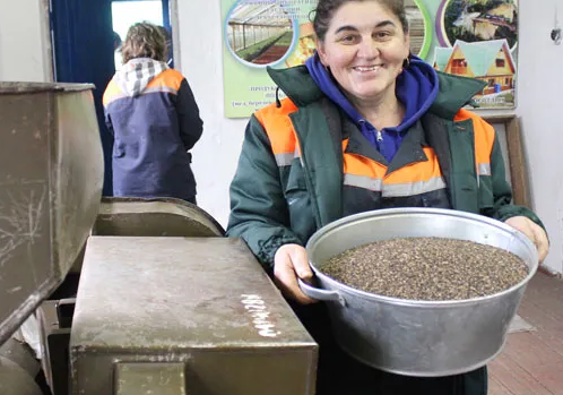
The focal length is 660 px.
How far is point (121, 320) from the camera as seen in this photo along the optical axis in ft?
2.46

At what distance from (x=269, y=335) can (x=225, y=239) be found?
481 millimetres

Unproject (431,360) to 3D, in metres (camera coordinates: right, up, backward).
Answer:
(0.22, -0.24, -0.98)

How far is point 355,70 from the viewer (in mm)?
1350

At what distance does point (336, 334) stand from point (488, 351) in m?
0.24

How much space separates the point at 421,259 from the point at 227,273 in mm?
356

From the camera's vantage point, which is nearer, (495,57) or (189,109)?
(189,109)

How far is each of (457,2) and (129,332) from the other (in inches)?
161

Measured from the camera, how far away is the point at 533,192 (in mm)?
4321

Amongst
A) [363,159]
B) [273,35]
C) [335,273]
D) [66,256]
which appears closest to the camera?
[66,256]

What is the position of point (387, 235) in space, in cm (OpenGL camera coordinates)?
(20, -7, -127)

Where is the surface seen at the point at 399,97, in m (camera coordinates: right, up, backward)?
(0.26, 0.22, -1.47)

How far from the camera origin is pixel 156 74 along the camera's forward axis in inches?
133

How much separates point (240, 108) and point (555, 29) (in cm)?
199

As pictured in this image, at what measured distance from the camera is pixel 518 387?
276 centimetres

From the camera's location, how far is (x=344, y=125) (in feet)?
4.49

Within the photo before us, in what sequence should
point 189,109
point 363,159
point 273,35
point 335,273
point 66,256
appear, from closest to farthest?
point 66,256, point 335,273, point 363,159, point 189,109, point 273,35

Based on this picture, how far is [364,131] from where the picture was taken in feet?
4.52

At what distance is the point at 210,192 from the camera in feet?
14.4

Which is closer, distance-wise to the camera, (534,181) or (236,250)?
(236,250)

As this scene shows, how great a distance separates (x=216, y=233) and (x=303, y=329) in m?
0.64

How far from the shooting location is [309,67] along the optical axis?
1393 millimetres
